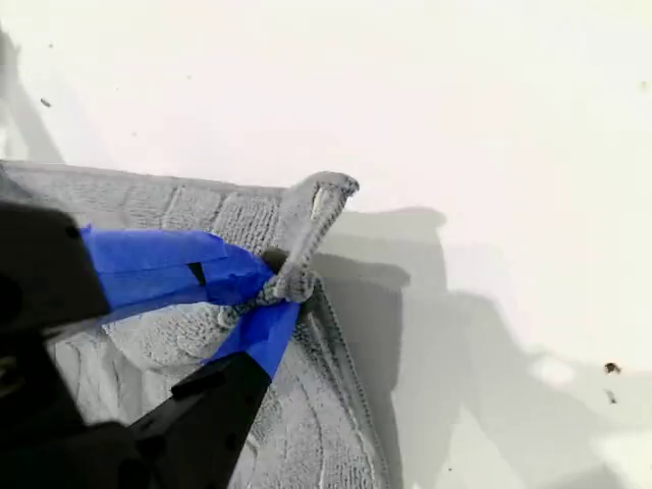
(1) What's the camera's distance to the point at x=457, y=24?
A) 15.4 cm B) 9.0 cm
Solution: A
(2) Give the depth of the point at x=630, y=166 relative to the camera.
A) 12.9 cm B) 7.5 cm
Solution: A
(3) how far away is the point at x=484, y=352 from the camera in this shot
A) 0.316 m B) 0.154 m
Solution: B
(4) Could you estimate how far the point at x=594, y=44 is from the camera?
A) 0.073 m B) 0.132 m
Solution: B
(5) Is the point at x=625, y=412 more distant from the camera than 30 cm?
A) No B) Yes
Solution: A
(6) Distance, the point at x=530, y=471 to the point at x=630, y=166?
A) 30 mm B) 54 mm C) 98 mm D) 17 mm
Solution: C
